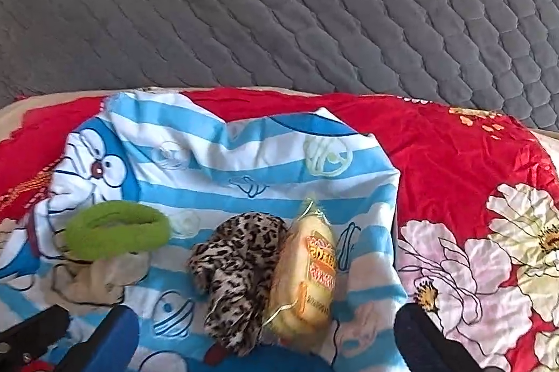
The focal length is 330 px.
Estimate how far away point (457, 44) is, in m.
0.400
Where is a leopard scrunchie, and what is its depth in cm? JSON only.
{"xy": [239, 268], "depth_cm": 21.9}
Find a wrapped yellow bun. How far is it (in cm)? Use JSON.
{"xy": [309, 274], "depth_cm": 19.7}
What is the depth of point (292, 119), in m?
0.252
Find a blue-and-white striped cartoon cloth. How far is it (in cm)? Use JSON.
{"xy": [229, 172], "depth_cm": 27.9}
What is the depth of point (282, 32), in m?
0.440
